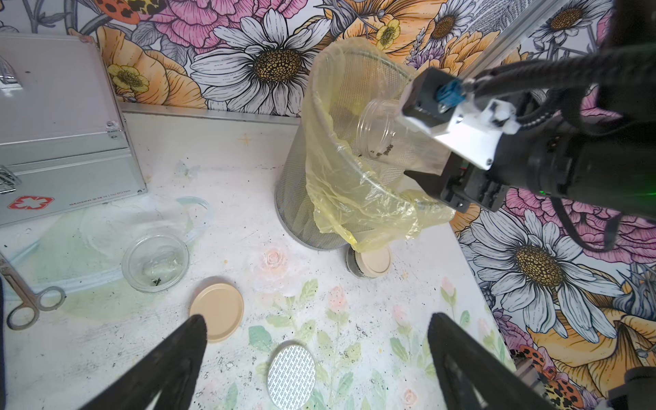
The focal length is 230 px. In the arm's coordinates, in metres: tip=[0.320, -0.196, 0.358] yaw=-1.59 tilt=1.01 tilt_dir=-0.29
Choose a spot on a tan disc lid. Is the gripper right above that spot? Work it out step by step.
Tan disc lid: at (217, 302)
Going straight down, the gripper lands at: (238, 327)
Offset right in the image ≈ -0.038 m
Offset up in the image ≈ 0.033 m
Image right, in the arm's axes = (cos(yaw), sin(yaw)) = (cos(-1.59), sin(-1.59)) = (-0.019, -1.000)
Image up, in the arm's axes = (-sin(yaw), cos(yaw)) = (1.000, -0.019)
Move = offset right × image right + offset up × image up = -0.038 × (-0.019, -1.000) + 0.033 × (1.000, -0.019) = (0.034, 0.037) m
Goal = tip + move = (0.320, -0.196) + (0.034, 0.037) = (0.354, -0.159) m
Length of the move = √(0.034² + 0.037²) = 0.050 m
Lined up (within 0.02 m)? 0.050 ≥ 0.02, so no
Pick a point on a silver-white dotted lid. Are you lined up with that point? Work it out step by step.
Silver-white dotted lid: at (292, 373)
Going straight down, the gripper lands at: (238, 327)
Offset right in the image ≈ 0.094 m
Offset up in the image ≈ -0.062 m
Image right, in the arm's axes = (cos(yaw), sin(yaw)) = (cos(-1.59), sin(-1.59)) = (-0.019, -1.000)
Image up, in the arm's axes = (-sin(yaw), cos(yaw)) = (1.000, -0.019)
Move = offset right × image right + offset up × image up = 0.094 × (-0.019, -1.000) + (-0.062) × (1.000, -0.019) = (-0.064, -0.093) m
Goal = tip + move = (0.320, -0.196) + (-0.064, -0.093) = (0.256, -0.289) m
Length of the move = √((-0.064)² + (-0.093)²) = 0.113 m
Lined up (within 0.02 m)? 0.113 ≥ 0.02, so no
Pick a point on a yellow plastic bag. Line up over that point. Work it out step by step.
Yellow plastic bag: at (360, 209)
Going straight down, the gripper lands at: (238, 327)
Offset right in the image ≈ 0.090 m
Offset up in the image ≈ 0.110 m
Image right, in the arm's axes = (cos(yaw), sin(yaw)) = (cos(-1.59), sin(-1.59)) = (-0.019, -1.000)
Image up, in the arm's axes = (-sin(yaw), cos(yaw)) = (1.000, -0.019)
Move = offset right × image right + offset up × image up = 0.090 × (-0.019, -1.000) + 0.110 × (1.000, -0.019) = (0.108, -0.092) m
Goal = tip + move = (0.320, -0.196) + (0.108, -0.092) = (0.428, -0.288) m
Length of the move = √(0.108² + (-0.092)²) = 0.142 m
Lined up already (within 0.02 m)? 0.142 ≥ 0.02, so no
